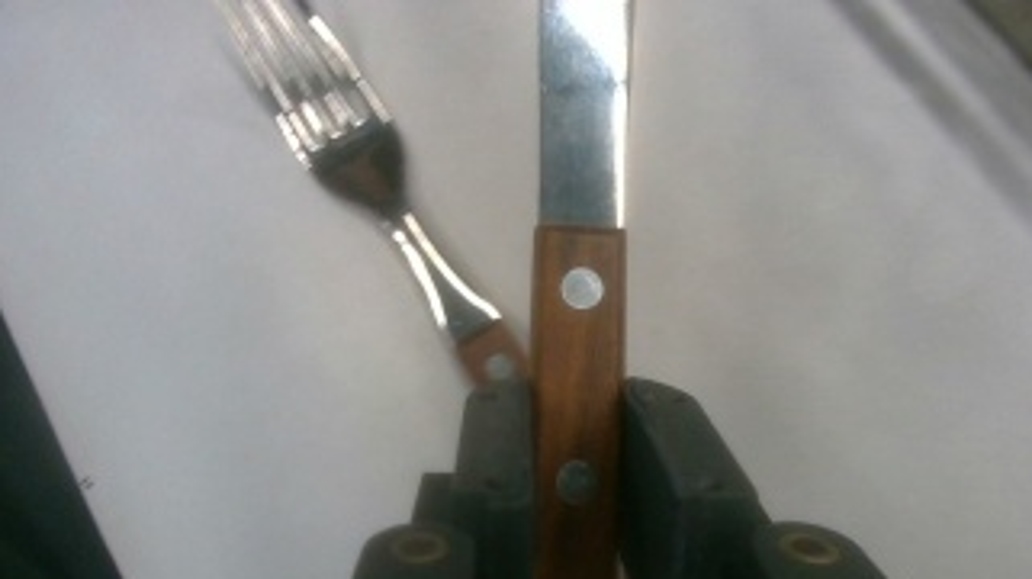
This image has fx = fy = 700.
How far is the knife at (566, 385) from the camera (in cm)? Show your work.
Physical span ≈ 1.1 cm
Edges: (531, 385), (618, 386)
Span in pixels = √((618 − 531)² + (386 − 385)²) = 87 px
Depth = focal length × physical span ÷ span in pixels = 700 × 1.1 ÷ 87 = 8.9 cm
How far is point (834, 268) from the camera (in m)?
0.165
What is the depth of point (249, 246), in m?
0.178
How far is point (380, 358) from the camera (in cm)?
16.9
